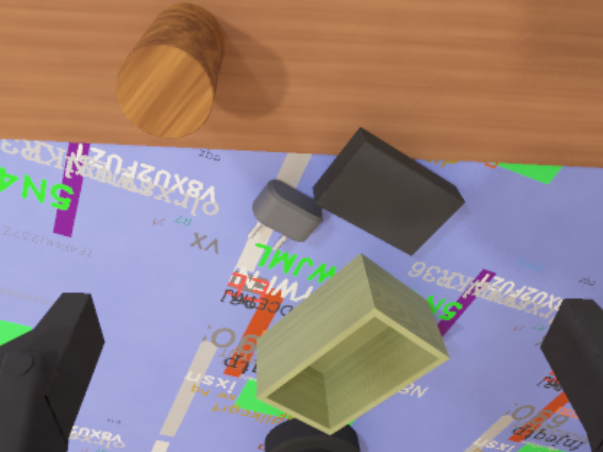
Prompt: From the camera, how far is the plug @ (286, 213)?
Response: 29.4 centimetres

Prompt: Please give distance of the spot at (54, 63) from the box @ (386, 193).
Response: 19.5 centimetres

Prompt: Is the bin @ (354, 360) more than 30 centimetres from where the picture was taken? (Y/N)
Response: Y

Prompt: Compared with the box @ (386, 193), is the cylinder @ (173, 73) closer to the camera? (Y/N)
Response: Y

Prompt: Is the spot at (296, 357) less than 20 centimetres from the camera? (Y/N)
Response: N

